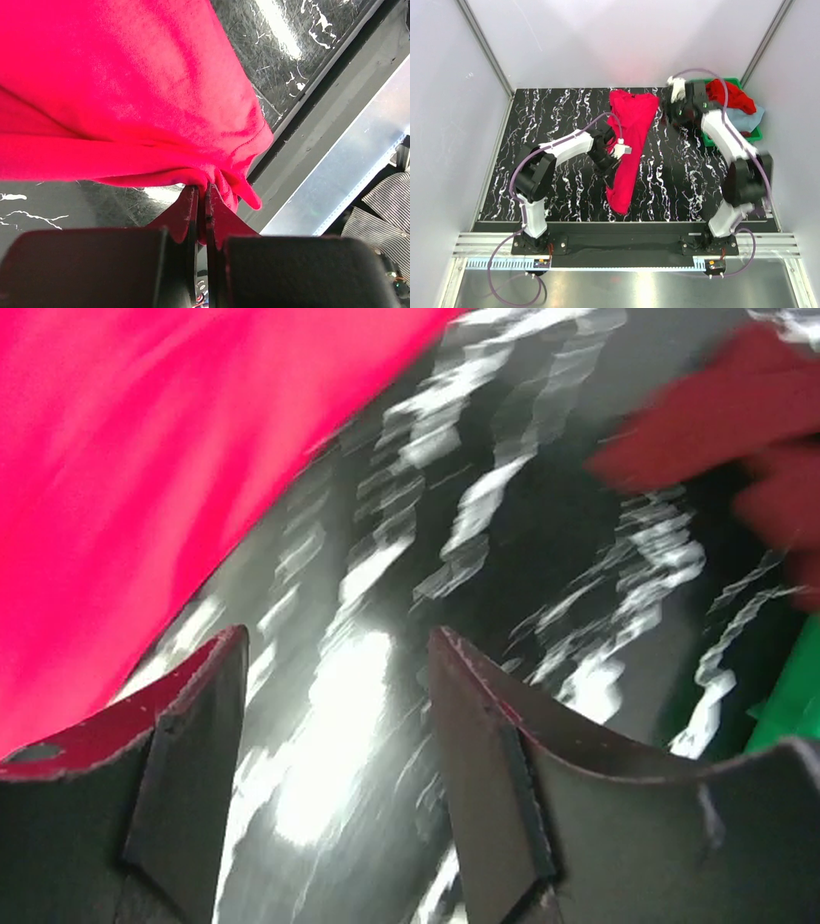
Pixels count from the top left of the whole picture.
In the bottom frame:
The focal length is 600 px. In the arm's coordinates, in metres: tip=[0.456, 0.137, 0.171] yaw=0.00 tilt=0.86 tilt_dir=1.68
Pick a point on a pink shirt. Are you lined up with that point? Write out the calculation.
Pink shirt: pixel (153, 417)
Spot straight below the gripper: (380, 594)
Gap right in the picture ≈ -0.115 m
Gap up in the picture ≈ 0.091 m
Picture right, in the arm's axes = (cos(yaw), sin(yaw)) = (cos(0.00), sin(0.00)) = (1.000, 0.000)
Picture up, in the arm's axes = (-sin(yaw), cos(yaw)) = (0.000, 1.000)
Move = gap right × picture right + gap up × picture up = -0.115 × (1.000, 0.000) + 0.091 × (0.000, 1.000) = (-0.115, 0.091) m
Target = tip + move = (0.456, 0.137) + (-0.115, 0.091) = (0.341, 0.228) m
Distance to move = √((-0.115)² + 0.091²) = 0.147 m
Lined up (within 0.02 m)? 0.147 ≥ 0.02, so no
